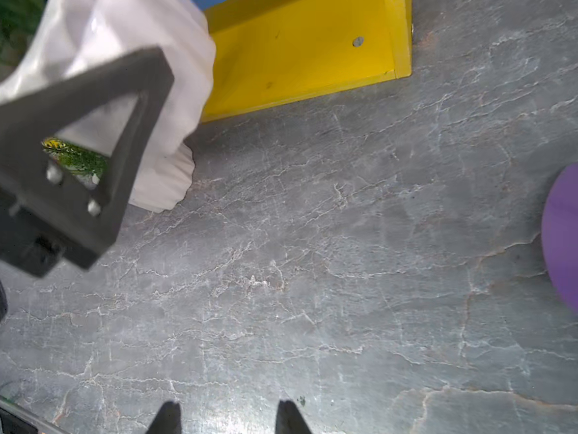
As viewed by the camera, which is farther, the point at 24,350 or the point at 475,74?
the point at 24,350

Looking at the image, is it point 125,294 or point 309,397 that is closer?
point 309,397

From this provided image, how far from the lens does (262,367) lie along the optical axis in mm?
295

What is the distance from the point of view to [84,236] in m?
0.114

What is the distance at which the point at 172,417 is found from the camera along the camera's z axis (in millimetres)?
81

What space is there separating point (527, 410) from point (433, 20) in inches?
11.16

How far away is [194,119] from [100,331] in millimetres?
330

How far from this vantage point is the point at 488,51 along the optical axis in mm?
298

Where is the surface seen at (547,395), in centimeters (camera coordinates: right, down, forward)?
(15.5, 10.4, 23.4)

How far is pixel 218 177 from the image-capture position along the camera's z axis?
0.361 metres

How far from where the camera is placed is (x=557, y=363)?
237mm

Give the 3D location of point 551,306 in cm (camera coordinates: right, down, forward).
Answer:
(16.2, 5.5, 24.5)

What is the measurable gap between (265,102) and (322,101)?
5.8 centimetres

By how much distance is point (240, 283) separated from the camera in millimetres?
322

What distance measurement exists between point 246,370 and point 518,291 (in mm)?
212

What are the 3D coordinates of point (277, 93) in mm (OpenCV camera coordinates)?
(-15, -117, 347)

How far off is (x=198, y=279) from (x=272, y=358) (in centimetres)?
10.9

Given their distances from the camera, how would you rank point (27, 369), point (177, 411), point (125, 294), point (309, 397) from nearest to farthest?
1. point (177, 411)
2. point (309, 397)
3. point (125, 294)
4. point (27, 369)

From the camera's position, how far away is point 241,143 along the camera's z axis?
36.1 centimetres

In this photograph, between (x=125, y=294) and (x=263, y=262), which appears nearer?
(x=263, y=262)

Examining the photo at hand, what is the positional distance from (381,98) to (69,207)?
27.9 centimetres

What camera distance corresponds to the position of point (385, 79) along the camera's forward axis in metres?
0.319

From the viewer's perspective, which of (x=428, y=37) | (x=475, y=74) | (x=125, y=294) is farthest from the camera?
(x=125, y=294)
